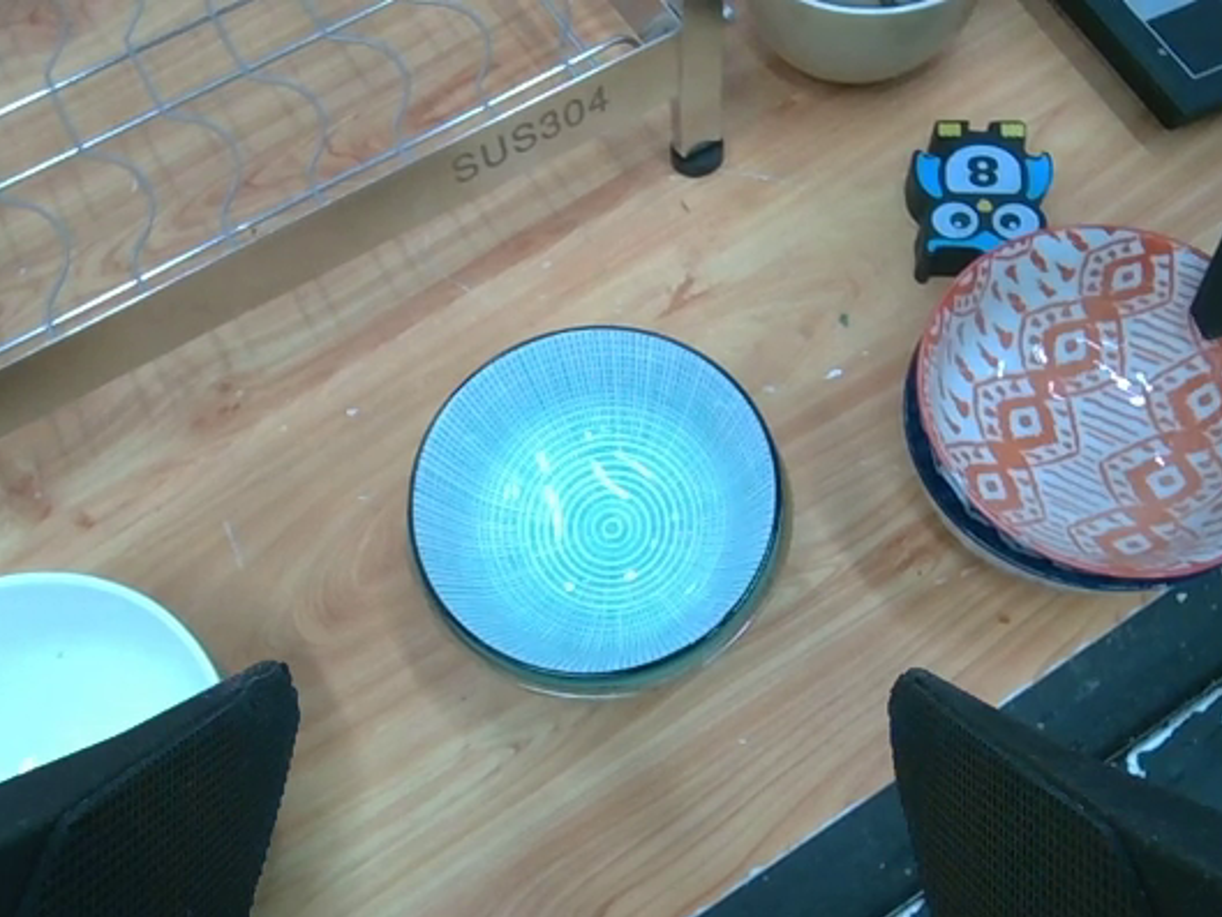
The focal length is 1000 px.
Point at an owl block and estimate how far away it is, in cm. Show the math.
Location: (978, 183)
Opposite edges: (906, 202), (1040, 202)
Apparent size = 1040 − 906 = 134 px
Physical size ≈ 5.1 cm
Depth = focal length × physical size / apparent size = 1000 × 5.1 / 134 = 38.1 cm
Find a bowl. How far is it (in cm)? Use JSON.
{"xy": [1121, 428], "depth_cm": 34.2}
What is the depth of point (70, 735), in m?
0.346
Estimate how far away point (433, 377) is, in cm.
41.0
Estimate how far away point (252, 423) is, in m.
0.411
